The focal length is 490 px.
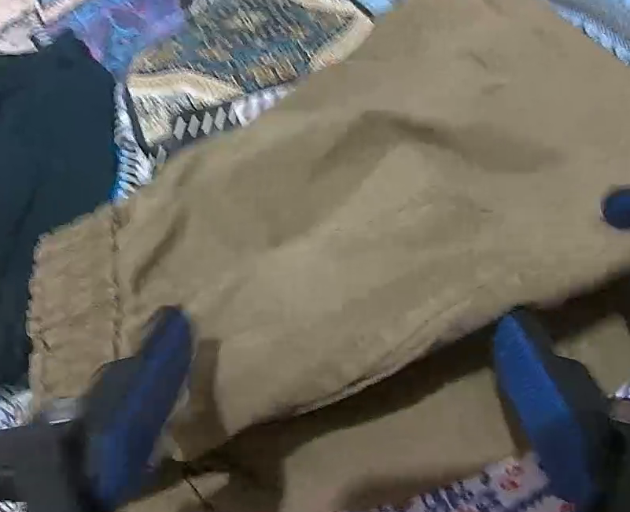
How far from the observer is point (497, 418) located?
0.133 m

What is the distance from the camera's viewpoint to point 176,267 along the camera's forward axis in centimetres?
20.0

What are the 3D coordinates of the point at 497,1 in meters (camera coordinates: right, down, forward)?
(0.141, -0.194, 0.316)

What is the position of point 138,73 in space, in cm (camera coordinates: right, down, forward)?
(-15.1, -14.9, 36.7)

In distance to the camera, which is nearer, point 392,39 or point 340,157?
point 340,157

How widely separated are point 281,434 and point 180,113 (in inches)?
9.69

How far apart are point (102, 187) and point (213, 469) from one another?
24.5 centimetres

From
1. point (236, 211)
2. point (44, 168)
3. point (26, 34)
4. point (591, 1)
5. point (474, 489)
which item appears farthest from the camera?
point (26, 34)

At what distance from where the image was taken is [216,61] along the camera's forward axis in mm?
342

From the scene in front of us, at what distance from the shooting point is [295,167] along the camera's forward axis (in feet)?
0.686

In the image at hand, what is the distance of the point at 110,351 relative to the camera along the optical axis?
184mm

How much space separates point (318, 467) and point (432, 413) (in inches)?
1.59

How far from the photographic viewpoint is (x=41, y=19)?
20.35 inches

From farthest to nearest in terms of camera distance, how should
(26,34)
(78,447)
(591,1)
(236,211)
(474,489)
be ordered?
(26,34), (591,1), (236,211), (474,489), (78,447)

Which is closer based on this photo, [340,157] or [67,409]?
[67,409]

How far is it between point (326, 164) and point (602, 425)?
161mm

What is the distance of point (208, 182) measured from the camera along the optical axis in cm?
21.3

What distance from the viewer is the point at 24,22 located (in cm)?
51.5

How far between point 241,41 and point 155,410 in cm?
33.0

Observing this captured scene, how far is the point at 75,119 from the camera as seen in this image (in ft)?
1.258

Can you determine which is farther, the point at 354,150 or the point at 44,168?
the point at 44,168

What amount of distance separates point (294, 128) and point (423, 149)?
6.0cm

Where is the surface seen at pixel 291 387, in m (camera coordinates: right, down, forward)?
(-0.007, 0.039, 0.139)
